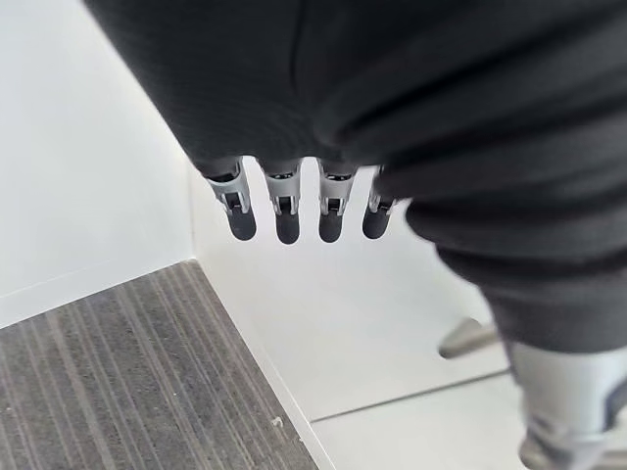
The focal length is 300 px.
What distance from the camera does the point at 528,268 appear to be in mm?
58

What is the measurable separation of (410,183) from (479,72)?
0.075ft

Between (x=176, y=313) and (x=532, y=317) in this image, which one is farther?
(x=176, y=313)

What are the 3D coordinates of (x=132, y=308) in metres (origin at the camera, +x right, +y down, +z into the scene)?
(-0.333, 0.116, 0.528)

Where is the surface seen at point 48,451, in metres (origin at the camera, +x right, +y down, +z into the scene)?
(-0.384, 0.295, 0.411)

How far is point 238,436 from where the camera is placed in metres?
0.483

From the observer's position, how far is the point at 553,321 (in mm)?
65

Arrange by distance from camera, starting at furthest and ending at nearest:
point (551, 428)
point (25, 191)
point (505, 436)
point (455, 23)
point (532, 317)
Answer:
point (25, 191)
point (505, 436)
point (551, 428)
point (532, 317)
point (455, 23)

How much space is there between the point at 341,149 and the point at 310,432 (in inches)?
20.12

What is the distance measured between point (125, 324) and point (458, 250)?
59.6cm

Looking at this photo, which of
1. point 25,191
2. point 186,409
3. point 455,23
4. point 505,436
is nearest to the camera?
point 455,23

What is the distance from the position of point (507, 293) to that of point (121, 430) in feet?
1.900

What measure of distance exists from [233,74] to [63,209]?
0.462m

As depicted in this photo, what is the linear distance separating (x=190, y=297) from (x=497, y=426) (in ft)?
1.711

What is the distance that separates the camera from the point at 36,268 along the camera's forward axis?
442mm

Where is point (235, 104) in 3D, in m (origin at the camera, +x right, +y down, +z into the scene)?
(-0.020, -0.032, 0.068)

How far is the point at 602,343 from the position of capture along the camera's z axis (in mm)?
67

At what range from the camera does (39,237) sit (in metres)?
0.411

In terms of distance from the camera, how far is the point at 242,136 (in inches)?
3.10

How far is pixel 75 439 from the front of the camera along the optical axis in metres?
0.427

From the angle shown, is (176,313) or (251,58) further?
(176,313)

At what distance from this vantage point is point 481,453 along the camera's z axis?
0.650 feet

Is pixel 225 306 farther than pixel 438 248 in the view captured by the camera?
Yes
